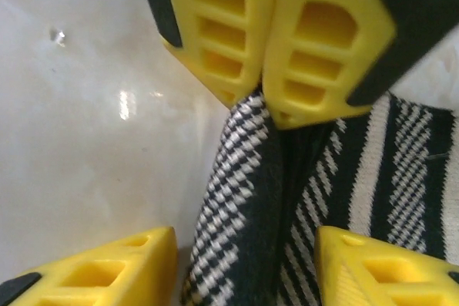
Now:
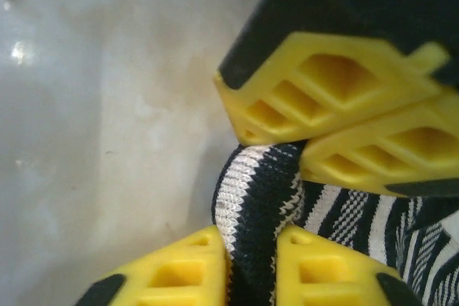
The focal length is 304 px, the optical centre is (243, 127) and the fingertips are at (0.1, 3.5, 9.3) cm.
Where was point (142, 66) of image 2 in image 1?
[163, 76]
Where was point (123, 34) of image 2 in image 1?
[144, 52]
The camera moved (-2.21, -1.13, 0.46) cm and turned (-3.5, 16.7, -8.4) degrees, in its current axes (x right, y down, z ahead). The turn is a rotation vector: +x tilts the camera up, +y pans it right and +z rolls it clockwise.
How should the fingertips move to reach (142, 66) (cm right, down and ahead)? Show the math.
Match in image 1: (163, 76)
Lens distortion: small
With the camera's turn undone = (163, 76) rotated by (3.5, -16.7, 8.4) degrees = (67, 29)
Parallax in x = 67 - 142 = -75 px
Pixels from centre = 67 - 243 = -176 px
Depth = (focal length * move right - pixels from centre * move ahead) / parallax = (304 * (-2.21) - (-176) * 0.46) / (-75) = (-671.84 - (-80.96)) / (-75) = -590.88 / (-75) = 7.9 cm
Right of the camera = (x - centre x) * depth / focal length = (142 - 243) * 7.9 / 304 = -2.6 cm
Down from the camera = (y - centre y) * depth / focal length = (66 - 127) * 7.9 / 304 = -1.6 cm
Offset = (right, down, depth) - fingertips = (-2.6, -1.6, 7.9) - (0.1, 3.5, 9.3) = (-2.7, -5.1, -1.4) cm
Between the fingers? no
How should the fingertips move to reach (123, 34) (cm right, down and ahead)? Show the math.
Match in image 1: (144, 52)
Lens distortion: small
With the camera's turn undone = (144, 52) rotated by (3.5, -16.7, 8.4) degrees = (46, -5)
Parallax in x = 46 - 123 = -77 px
Pixels from centre = 46 - 243 = -197 px
Depth = (focal length * move right - pixels from centre * move ahead) / parallax = (304 * (-2.21) - (-197) * 0.46) / (-77) = (-671.84 - (-90.62)) / (-77) = -581.22 / (-77) = 7.5 cm
Right of the camera = (x - centre x) * depth / focal length = (123 - 243) * 7.5 / 304 = -3.0 cm
Down from the camera = (y - centre y) * depth / focal length = (34 - 127) * 7.5 / 304 = -2.3 cm
Offset = (right, down, depth) - fingertips = (-3.0, -2.3, 7.5) - (0.1, 3.5, 9.3) = (-3.1, -5.8, -1.8) cm
Between the fingers? no
